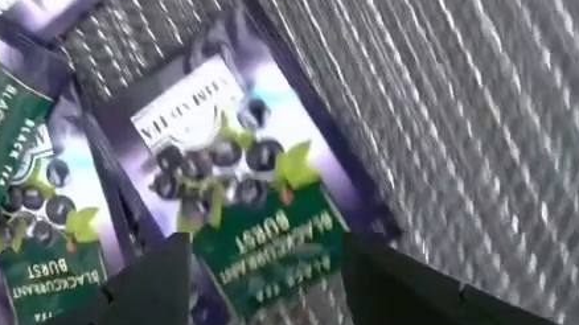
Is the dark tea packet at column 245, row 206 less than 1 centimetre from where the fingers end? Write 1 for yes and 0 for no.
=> 0
